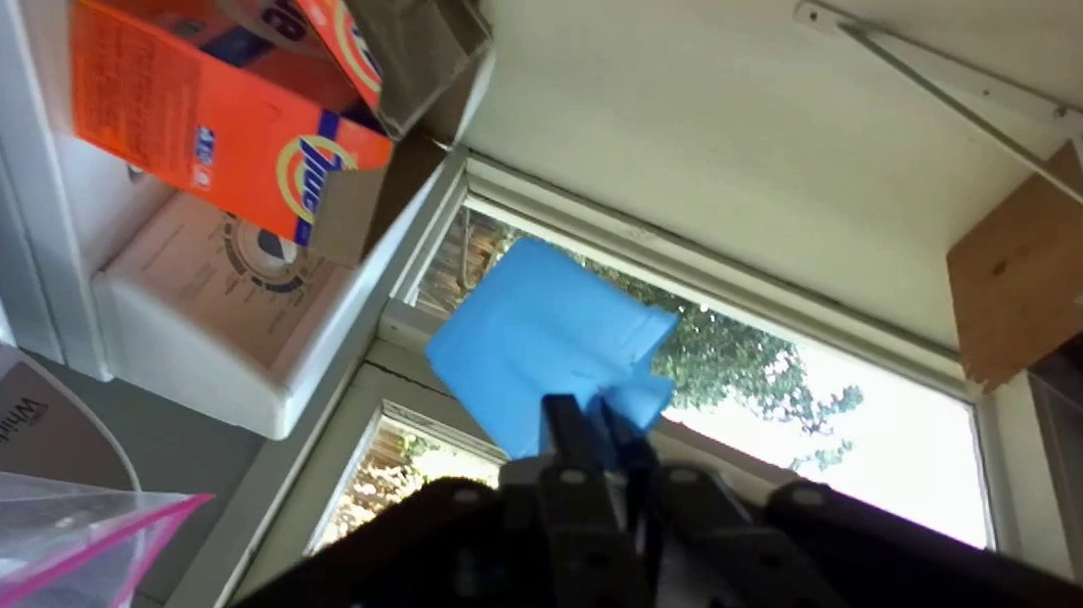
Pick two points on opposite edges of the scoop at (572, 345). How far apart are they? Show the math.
Real size ~ 4.7 cm
Endpoints: (491, 439), (622, 290)
Size in pixels = sqrt((622 - 491)**2 + (439 - 290)**2) = 198 px
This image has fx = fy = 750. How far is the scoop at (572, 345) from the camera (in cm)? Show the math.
Depth = focal length * real size / size in pixels = 750 * 4.7 / 198 = 17.8 cm
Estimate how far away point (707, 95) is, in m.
1.07
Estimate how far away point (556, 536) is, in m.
0.10
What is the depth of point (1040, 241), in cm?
96.5
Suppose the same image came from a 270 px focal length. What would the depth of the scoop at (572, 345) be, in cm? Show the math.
Depth = focal length * real size / size in pixels = 270 * 4.7 / 198 = 6.4 cm
